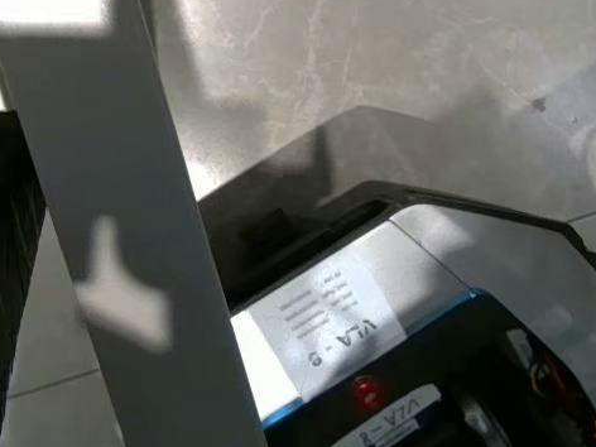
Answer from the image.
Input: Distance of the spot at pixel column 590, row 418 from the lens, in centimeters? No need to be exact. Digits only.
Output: 74
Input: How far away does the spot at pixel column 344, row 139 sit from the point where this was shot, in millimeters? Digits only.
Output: 888
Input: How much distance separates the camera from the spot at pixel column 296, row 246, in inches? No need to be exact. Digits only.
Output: 27
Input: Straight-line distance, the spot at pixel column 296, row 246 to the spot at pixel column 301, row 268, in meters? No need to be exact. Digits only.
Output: 0.04
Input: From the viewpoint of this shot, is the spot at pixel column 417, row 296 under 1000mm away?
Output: yep
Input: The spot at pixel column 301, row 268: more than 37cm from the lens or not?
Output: yep
